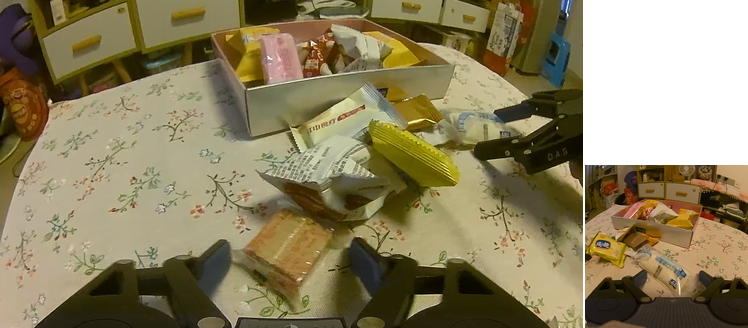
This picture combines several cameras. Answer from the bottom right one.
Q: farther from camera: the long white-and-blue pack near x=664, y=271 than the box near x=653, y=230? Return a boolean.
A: false
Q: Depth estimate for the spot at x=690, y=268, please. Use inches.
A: 6.6in
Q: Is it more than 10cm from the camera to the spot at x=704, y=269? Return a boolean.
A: true
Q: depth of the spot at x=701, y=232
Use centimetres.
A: 25.6cm
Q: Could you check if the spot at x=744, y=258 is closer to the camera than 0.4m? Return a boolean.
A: true
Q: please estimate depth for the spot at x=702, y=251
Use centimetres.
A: 20.1cm
